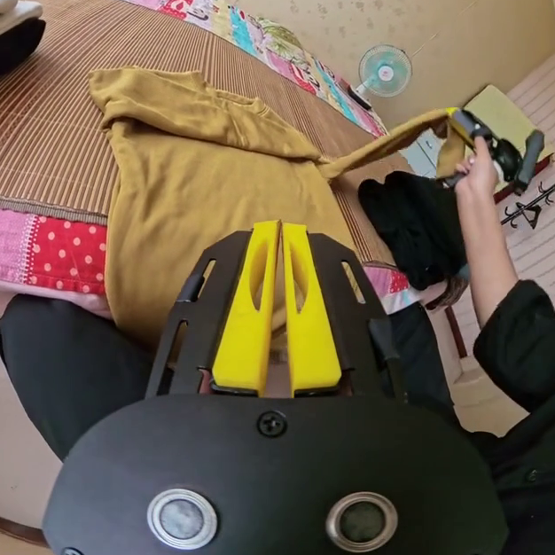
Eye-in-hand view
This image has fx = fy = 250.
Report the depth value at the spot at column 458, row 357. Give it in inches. 96.5
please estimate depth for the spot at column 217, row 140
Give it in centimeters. 40.1
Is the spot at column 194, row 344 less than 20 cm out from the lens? yep
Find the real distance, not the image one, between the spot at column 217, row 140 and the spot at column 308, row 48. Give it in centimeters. 173.7
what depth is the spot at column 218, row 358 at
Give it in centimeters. 7.2
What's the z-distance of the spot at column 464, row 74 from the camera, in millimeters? 1491
